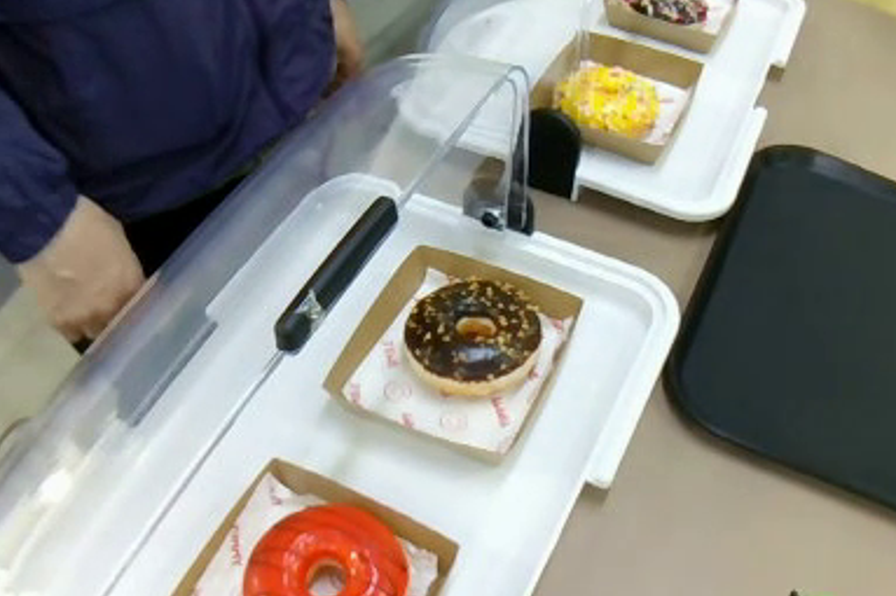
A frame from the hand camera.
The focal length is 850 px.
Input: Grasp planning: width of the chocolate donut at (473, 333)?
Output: 3.6 inches.
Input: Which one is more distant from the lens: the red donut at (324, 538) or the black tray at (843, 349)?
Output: The black tray.
